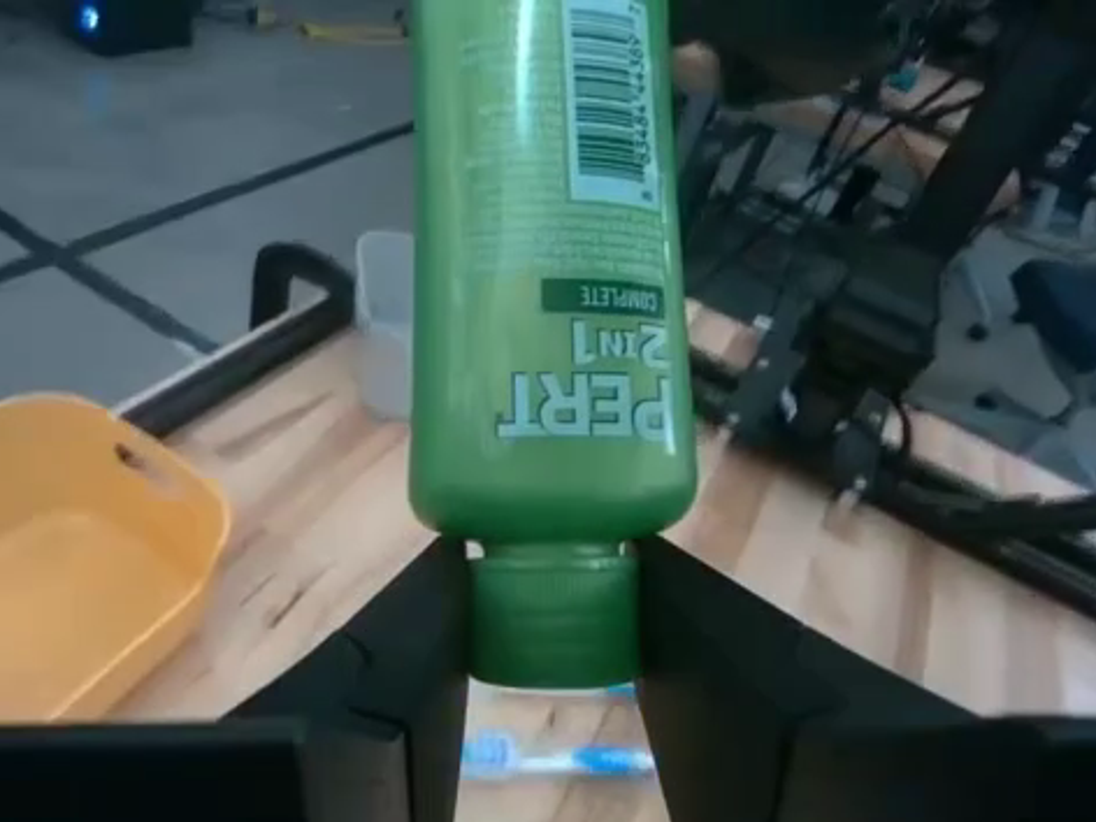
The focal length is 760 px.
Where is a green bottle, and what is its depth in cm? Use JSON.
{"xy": [553, 426], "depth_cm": 8.9}
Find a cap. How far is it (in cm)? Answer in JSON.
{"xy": [553, 588], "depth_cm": 8.9}
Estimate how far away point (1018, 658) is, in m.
0.512
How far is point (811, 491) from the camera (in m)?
0.598
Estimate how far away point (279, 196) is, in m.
2.562
